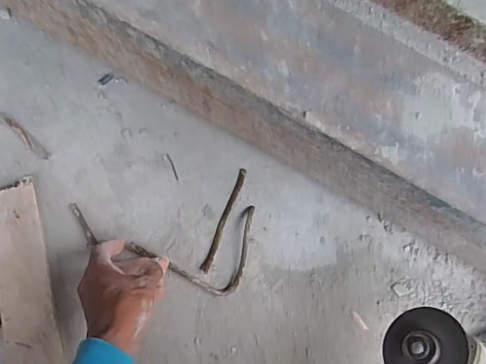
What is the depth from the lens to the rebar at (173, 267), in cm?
53.0
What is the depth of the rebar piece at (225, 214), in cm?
54.7
